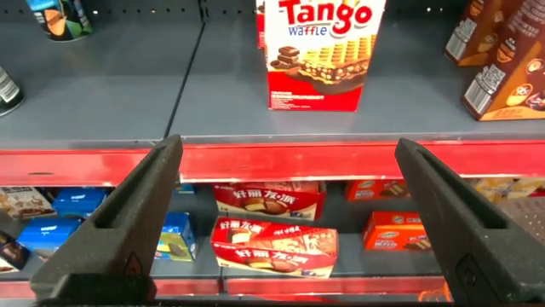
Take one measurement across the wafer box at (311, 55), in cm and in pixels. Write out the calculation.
True size ≈ 9.7 cm
Opposite edges: (266, 55), (371, 55)
Apparent size = 371 - 266 = 105 px
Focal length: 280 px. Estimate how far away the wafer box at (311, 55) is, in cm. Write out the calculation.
Depth = focal length · true size / apparent size = 280 · 9.7 / 105 = 25.9 cm
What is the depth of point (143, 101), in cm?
32.2
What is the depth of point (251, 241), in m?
0.52
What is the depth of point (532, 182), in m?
0.56
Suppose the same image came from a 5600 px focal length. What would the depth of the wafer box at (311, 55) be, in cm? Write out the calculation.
Depth = focal length · true size / apparent size = 5600 · 9.7 / 105 = 517.3 cm
